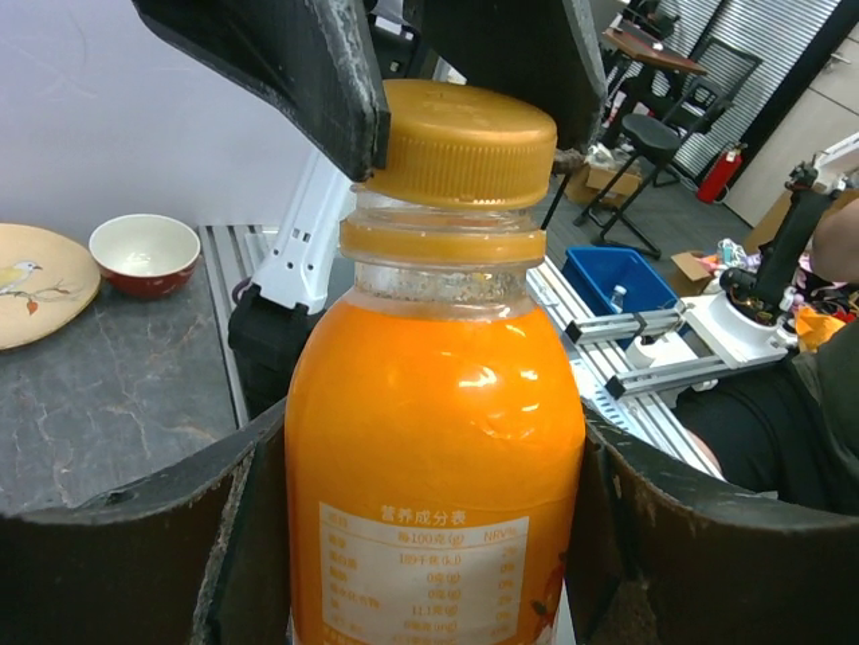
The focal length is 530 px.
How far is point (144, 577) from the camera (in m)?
0.03
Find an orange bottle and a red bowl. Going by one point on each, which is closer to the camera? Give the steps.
Orange bottle: pixel (436, 423), depth ~ 8.4 cm
Red bowl: pixel (144, 254), depth ~ 64.5 cm
Comparison: 8.4 < 64.5
Answer: orange bottle
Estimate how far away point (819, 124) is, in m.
3.31
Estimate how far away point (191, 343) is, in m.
0.61
